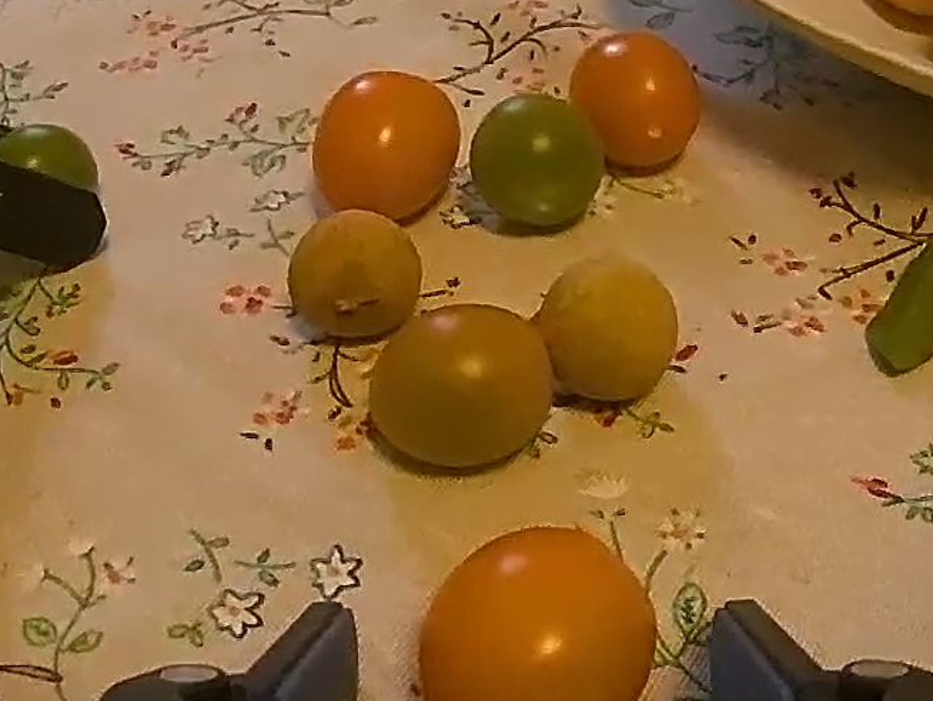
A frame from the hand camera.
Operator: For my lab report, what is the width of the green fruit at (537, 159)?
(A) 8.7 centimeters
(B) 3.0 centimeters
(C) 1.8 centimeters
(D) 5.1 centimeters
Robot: (B) 3.0 centimeters
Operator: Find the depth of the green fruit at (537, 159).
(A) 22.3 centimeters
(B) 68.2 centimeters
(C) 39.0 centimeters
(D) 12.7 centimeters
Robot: (A) 22.3 centimeters
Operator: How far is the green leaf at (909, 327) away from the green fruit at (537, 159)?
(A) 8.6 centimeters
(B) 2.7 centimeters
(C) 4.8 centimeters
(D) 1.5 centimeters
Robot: (A) 8.6 centimeters
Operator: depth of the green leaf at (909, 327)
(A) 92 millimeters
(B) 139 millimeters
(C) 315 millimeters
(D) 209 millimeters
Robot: (D) 209 millimeters
